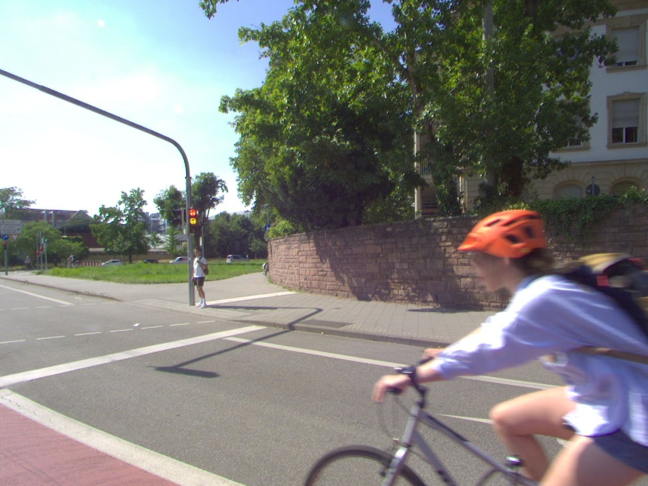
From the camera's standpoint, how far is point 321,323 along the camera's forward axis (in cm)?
1006

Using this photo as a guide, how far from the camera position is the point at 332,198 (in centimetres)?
1604

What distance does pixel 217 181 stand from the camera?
52.8 metres

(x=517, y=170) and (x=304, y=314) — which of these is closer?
(x=304, y=314)

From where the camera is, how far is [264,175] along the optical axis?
39.5 metres

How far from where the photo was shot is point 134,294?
18280 millimetres

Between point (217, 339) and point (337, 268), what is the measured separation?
25.0 feet

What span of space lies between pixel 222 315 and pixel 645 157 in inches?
1042

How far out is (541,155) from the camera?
14501 millimetres

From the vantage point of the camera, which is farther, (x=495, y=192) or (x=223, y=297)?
(x=223, y=297)

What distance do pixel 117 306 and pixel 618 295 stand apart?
15970mm

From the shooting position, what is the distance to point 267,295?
1687cm

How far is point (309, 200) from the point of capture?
1496 cm

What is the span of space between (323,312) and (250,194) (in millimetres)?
27326

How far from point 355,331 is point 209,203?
45789 mm

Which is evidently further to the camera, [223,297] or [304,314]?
[223,297]

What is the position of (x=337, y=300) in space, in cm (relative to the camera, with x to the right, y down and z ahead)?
(42, 182, 1455)

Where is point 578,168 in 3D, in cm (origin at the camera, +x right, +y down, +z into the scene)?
(1507, -423, 2686)

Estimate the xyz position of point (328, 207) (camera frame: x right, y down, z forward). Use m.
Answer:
(0.15, -1.15, 14.96)

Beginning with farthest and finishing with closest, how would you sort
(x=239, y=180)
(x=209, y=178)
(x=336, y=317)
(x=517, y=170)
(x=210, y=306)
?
(x=209, y=178) → (x=239, y=180) → (x=517, y=170) → (x=210, y=306) → (x=336, y=317)

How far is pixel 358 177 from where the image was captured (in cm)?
1476

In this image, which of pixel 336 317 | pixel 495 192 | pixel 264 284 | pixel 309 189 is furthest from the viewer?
pixel 264 284

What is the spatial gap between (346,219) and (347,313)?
5.45m
